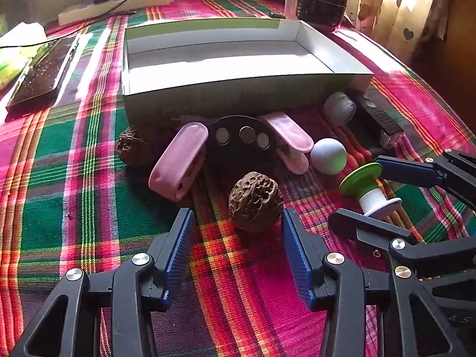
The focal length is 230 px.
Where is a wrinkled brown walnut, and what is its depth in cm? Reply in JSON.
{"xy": [256, 200], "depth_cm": 11.3}
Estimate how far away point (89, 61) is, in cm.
22.9
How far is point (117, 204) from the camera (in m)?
0.13
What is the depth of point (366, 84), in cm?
22.2
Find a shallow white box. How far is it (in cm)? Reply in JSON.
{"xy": [216, 67], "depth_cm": 23.4}
